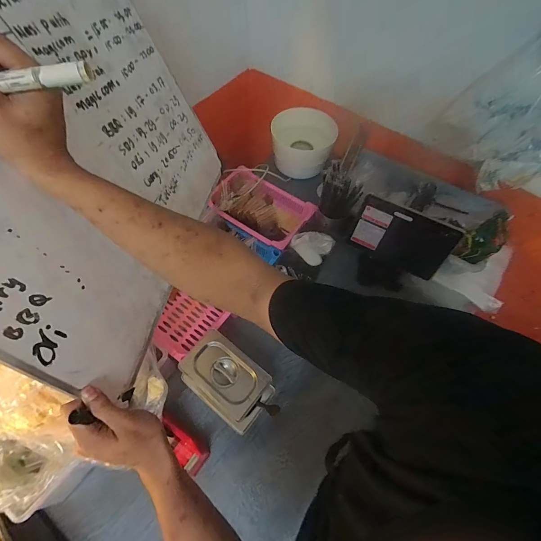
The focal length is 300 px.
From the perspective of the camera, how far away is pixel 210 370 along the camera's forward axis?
65.5cm

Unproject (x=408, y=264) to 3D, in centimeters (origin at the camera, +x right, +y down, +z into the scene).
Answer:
(37.9, -1.7, 83.6)

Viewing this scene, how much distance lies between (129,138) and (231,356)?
459 mm

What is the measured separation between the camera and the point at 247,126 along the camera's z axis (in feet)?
4.315

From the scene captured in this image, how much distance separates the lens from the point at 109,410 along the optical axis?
32.6cm

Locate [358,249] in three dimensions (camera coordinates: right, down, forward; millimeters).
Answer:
(252, -60, 870)

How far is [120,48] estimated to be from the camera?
0.482 metres

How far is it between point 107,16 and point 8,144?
35.5 cm

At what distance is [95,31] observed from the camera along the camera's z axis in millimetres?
443

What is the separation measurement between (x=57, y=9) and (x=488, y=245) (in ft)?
3.075

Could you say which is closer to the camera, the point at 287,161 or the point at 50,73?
the point at 50,73

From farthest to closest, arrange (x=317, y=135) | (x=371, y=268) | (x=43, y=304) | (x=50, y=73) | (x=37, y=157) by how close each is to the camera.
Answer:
(x=317, y=135) > (x=371, y=268) > (x=43, y=304) > (x=37, y=157) > (x=50, y=73)

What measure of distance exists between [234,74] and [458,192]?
0.925m

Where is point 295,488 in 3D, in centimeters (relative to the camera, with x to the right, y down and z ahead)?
(5.1, 44.4, 62.1)

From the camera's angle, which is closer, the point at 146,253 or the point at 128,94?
the point at 146,253

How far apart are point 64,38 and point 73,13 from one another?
5.4 cm

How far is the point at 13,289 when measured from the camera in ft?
0.931

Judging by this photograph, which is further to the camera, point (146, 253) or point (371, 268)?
point (371, 268)

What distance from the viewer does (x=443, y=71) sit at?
2.803ft

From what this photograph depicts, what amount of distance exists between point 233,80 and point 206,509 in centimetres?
133.4

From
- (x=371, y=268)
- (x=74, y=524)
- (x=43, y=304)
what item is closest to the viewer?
(x=43, y=304)

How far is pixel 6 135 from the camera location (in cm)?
26.0

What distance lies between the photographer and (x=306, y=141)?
1009mm
